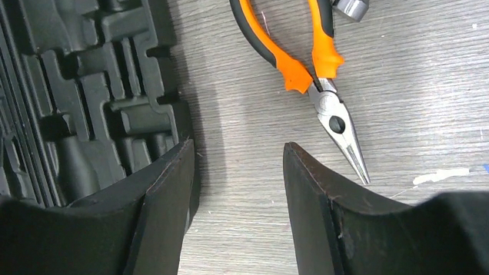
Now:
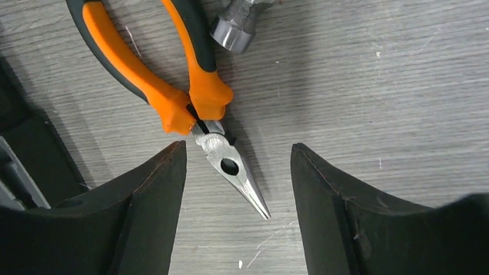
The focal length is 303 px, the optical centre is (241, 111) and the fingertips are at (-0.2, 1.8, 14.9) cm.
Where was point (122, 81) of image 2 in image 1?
[257, 46]
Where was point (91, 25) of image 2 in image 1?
[244, 3]
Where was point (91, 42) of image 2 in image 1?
[240, 16]
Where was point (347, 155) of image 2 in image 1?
[446, 124]
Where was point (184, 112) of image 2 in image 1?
[304, 72]
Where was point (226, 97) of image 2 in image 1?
[340, 59]
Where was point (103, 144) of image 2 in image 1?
[222, 113]
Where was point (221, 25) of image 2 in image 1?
out of view
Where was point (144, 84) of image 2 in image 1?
[275, 47]
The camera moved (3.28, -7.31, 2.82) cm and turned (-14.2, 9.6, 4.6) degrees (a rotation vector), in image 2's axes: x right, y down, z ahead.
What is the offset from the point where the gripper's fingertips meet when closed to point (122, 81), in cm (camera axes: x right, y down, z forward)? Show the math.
Same point in image 1: (257, 46)
Lens distortion: small
With the camera's turn undone = (257, 46) rotated by (14.2, -9.6, -4.6) degrees = (196, -39)
Disparity in y = -39 - 81 = -120 px
Pixels from centre = -39 - 111 = -150 px
Depth = (focal length * move down - pixels from centre * move ahead) / disparity = (303 * (-7.31) - (-150) * 2.82) / (-120) = (-2214.93 - (-423)) / (-120) = -1791.93 / (-120) = 14.9 cm
Right of the camera = (x - centre x) * depth / focal length = (122 - 241) * 14.9 / 303 = -5.9 cm
Down from the camera = (y - centre y) * depth / focal length = (81 - 111) * 14.9 / 303 = -1.5 cm
Offset = (right, down, depth) - fingertips = (-5.9, -1.5, 14.9) - (-0.2, 1.8, 14.9) = (-5.7, -3.3, 0.0) cm
Is that point where the fingertips would close? no
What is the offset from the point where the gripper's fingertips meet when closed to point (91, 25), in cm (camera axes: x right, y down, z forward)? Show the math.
Same point in image 1: (244, 3)
Lens distortion: small
With the camera's turn undone = (244, 3) rotated by (14.2, -9.6, -4.6) degrees = (176, -92)
Disparity in y = -92 - 25 = -117 px
Pixels from centre = -92 - 111 = -203 px
Depth = (focal length * move down - pixels from centre * move ahead) / disparity = (303 * (-7.31) - (-203) * 2.82) / (-117) = (-2214.93 - (-572.46)) / (-117) = -1642.47 / (-117) = 14.0 cm
Right of the camera = (x - centre x) * depth / focal length = (91 - 241) * 14.0 / 303 = -6.9 cm
Down from the camera = (y - centre y) * depth / focal length = (25 - 111) * 14.0 / 303 = -4.0 cm
Offset = (right, down, depth) - fingertips = (-6.9, -4.0, 14.0) - (-0.2, 1.8, 14.9) = (-6.7, -5.8, -0.9) cm
Is that point where the fingertips would close? no
